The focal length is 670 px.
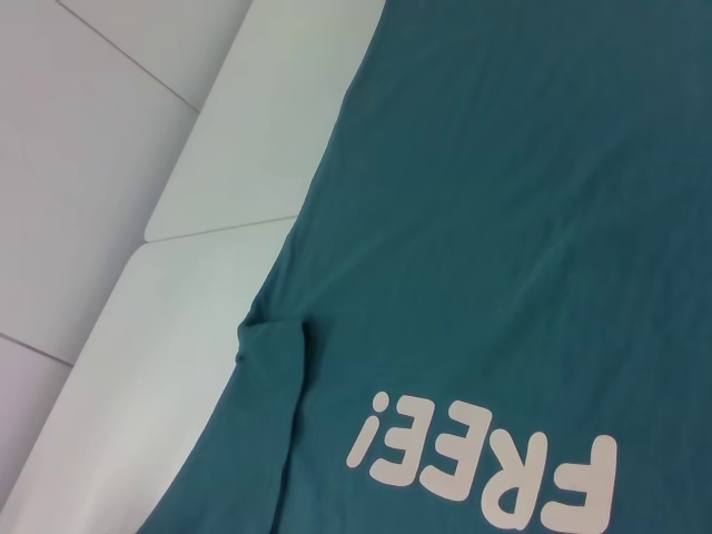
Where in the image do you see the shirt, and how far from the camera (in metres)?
[501, 200], 0.455 metres

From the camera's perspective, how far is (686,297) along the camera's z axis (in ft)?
1.10

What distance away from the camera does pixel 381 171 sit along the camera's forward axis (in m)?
0.57

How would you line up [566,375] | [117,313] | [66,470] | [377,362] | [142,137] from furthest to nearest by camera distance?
1. [142,137]
2. [117,313]
3. [66,470]
4. [377,362]
5. [566,375]

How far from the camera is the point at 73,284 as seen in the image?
862mm

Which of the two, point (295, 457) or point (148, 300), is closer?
point (295, 457)

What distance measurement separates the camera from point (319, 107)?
2.315ft

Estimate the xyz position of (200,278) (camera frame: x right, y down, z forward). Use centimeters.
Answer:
(-16.7, 0.9, 69.9)

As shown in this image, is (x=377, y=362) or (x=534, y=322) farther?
(x=377, y=362)

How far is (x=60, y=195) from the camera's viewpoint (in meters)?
0.84

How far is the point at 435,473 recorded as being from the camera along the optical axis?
0.38 m

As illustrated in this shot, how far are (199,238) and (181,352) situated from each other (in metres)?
0.15

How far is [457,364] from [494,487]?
81 mm

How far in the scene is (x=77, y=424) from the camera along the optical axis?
72.8cm

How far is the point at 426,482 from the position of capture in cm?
38.5

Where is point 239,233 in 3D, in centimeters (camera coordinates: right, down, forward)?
(-12.5, -3.8, 69.0)

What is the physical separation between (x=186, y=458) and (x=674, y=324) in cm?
38.0

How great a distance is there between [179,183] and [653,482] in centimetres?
70.3
